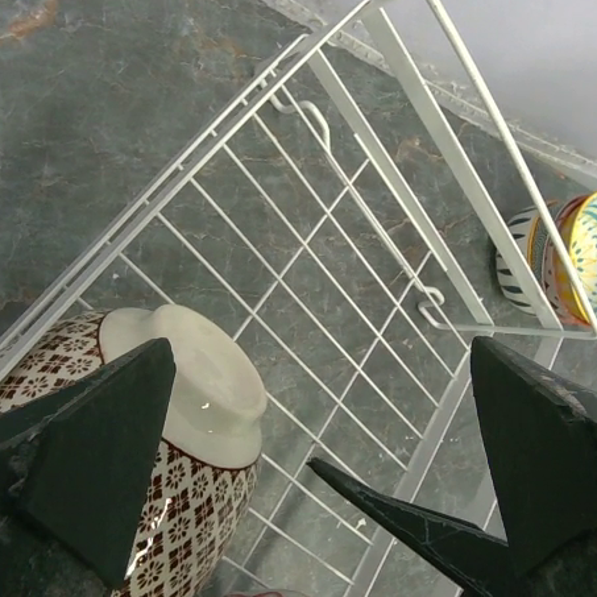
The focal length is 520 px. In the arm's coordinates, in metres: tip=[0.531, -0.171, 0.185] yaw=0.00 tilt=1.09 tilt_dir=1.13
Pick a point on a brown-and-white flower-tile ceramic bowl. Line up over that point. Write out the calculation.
Brown-and-white flower-tile ceramic bowl: at (208, 451)
Spot straight below the gripper: (215, 337)
Offset right in the picture ~ -0.017 m
Offset up in the picture ~ -0.034 m
Picture right, in the arm's axes = (cos(yaw), sin(yaw)) = (cos(0.00), sin(0.00)) = (1.000, 0.000)
Picture up, in the arm's axes = (-sin(yaw), cos(yaw)) = (0.000, 1.000)
Move = offset right * picture right + offset up * picture up = -0.017 * (1.000, 0.000) + (-0.034) * (0.000, 1.000) = (-0.017, -0.034) m
Goal = tip + move = (0.531, -0.171) + (-0.017, -0.034) = (0.514, -0.205) m
Length of the move = sqrt((-0.017)**2 + (-0.034)**2) = 0.038 m
Lined up before the move (within 0.02 m)? 0.038 >= 0.02, so no
